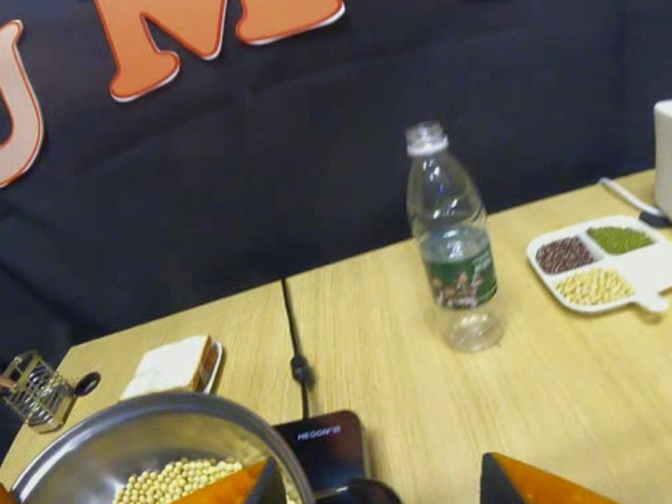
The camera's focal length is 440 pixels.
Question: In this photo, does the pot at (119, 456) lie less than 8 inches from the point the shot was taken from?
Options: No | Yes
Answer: No

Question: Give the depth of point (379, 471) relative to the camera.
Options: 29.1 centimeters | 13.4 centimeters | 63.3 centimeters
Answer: 29.1 centimeters

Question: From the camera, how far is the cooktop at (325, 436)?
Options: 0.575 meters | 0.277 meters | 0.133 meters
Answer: 0.277 meters

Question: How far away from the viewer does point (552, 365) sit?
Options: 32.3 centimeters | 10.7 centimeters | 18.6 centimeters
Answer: 32.3 centimeters

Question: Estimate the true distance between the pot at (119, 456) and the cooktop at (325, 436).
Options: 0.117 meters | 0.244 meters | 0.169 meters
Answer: 0.169 meters

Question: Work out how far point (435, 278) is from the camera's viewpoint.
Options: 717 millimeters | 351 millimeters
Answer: 351 millimeters

